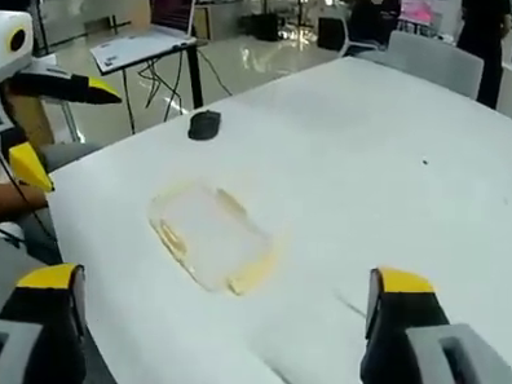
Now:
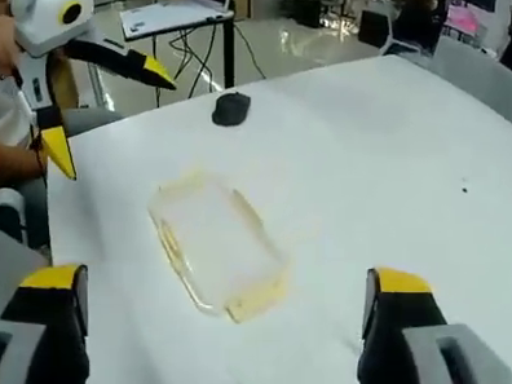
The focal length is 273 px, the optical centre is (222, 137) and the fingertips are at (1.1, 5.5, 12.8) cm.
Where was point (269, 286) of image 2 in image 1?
[261, 262]
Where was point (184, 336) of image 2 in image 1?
[194, 313]
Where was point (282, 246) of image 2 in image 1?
[267, 229]
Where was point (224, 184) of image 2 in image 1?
[208, 186]
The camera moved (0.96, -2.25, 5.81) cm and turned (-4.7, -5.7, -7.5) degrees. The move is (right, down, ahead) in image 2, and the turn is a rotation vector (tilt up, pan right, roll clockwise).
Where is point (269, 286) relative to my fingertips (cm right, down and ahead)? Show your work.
In image 1: (261, 262)
Lens distortion: too large to triangulate
Depth by eye ≈ 24.9 cm
Right of the camera ≈ 4.9 cm
Down from the camera ≈ 15.4 cm
From the fingertips = (right, down, depth) - fingertips = (4.9, 15.4, 24.9) - (1.1, 5.5, 12.8) = (3.8, 9.9, 12.1) cm
Between the fingers? no
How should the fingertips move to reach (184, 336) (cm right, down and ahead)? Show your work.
In image 1: (194, 313)
Lens distortion: too large to triangulate
Depth by eye ≈ 20.5 cm
Right of the camera ≈ -3.6 cm
Down from the camera ≈ 18.8 cm
From the fingertips = (right, down, depth) - fingertips = (-3.6, 18.8, 20.5) - (1.1, 5.5, 12.8) = (-4.7, 13.3, 7.7) cm
Between the fingers? no
